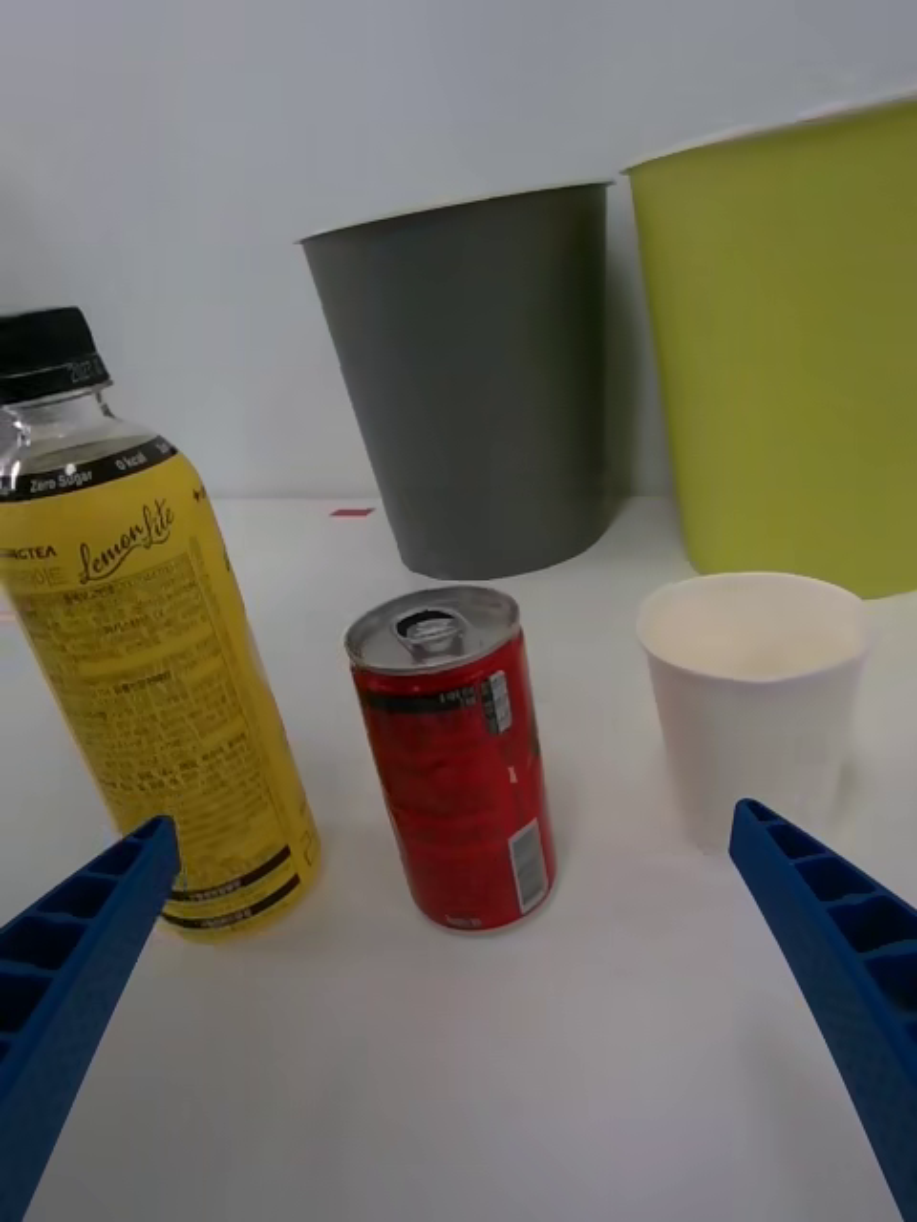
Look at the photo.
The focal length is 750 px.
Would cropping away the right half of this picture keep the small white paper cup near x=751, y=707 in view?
no

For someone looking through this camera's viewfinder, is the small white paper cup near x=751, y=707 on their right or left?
right

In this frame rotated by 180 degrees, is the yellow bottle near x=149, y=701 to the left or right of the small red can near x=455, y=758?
right

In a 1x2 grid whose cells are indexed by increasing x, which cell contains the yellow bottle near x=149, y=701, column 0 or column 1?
column 0

